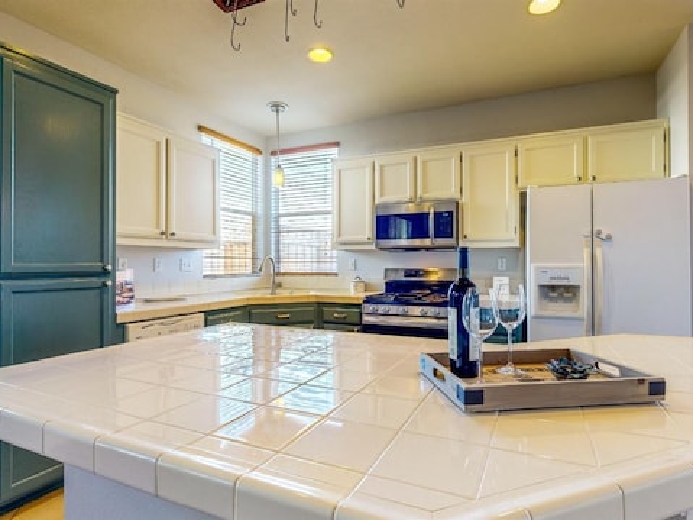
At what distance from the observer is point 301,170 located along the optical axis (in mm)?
4454

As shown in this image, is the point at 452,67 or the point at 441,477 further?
the point at 452,67

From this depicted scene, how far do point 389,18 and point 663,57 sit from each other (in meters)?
1.97

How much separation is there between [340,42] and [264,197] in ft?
7.26

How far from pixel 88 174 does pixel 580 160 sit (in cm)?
315

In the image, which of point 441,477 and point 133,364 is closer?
point 441,477

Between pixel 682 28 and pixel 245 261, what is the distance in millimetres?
3868

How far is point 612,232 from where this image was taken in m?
2.49

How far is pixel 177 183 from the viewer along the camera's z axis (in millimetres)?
3170

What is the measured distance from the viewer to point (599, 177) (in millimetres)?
2951

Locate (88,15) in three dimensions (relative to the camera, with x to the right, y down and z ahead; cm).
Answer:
(-145, -138, 244)

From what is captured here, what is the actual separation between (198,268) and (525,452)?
11.7 feet

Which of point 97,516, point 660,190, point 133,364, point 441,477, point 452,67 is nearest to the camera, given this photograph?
point 441,477

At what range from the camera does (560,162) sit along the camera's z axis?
121 inches

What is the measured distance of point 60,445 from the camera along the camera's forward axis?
74 centimetres

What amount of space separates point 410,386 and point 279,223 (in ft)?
12.4

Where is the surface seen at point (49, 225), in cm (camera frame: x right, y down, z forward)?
(-145, -17, 212)

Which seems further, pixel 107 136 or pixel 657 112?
pixel 657 112

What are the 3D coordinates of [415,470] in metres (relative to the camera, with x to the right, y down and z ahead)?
(0.09, 0.28, 0.57)

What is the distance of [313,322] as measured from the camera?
3.56m

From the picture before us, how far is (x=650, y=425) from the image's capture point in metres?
0.71

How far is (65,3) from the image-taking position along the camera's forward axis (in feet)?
7.69

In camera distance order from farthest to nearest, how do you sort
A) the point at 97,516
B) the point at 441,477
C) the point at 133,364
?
the point at 133,364, the point at 97,516, the point at 441,477
